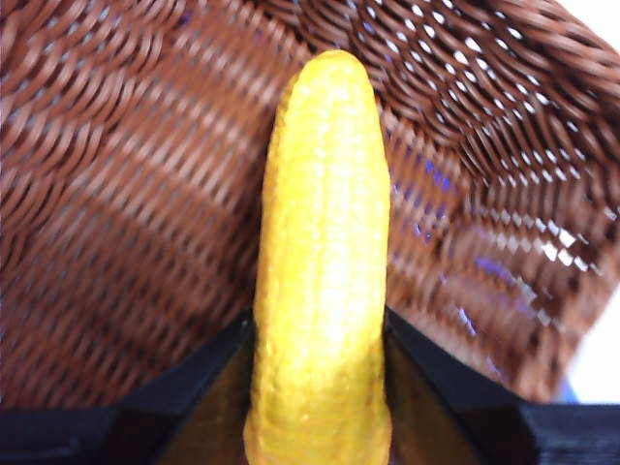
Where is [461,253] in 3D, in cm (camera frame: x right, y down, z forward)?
(6.5, 0.9, 19.7)

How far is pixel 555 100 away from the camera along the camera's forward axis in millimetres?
164

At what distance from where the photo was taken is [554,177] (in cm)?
17.6

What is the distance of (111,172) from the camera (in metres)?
0.18

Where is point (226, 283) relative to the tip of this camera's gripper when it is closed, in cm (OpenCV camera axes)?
(-3.7, -0.7, 4.4)

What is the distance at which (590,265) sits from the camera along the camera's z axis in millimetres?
145

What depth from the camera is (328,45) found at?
0.612 feet

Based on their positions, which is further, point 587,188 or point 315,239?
point 587,188

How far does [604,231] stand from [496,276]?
42mm

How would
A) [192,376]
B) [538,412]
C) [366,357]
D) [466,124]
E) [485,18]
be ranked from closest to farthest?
[538,412] < [192,376] < [366,357] < [485,18] < [466,124]

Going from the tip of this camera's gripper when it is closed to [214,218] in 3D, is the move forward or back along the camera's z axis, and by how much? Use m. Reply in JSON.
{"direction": "forward", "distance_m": 0.043}

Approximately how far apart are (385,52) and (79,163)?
13.0cm

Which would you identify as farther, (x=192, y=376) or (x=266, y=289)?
(x=266, y=289)

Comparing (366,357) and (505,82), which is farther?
(505,82)

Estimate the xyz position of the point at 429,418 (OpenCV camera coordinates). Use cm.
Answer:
(2.6, 4.2, 10.1)

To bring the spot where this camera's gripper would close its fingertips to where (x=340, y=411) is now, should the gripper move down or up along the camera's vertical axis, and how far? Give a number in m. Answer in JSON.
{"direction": "down", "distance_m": 0.022}

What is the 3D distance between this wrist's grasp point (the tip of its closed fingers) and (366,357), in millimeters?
18

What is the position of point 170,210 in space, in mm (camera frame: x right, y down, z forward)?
(-58, -9, 174)

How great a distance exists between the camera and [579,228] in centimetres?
15.8

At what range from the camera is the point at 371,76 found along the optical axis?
19.0 cm

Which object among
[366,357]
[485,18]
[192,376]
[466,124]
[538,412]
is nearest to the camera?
[538,412]

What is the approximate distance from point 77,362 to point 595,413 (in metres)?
0.17

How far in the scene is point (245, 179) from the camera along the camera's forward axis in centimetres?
17.7

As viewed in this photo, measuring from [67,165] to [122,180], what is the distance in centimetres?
2.1

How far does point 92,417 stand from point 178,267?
0.351ft

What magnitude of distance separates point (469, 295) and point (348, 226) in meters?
0.08

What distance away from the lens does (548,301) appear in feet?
0.49
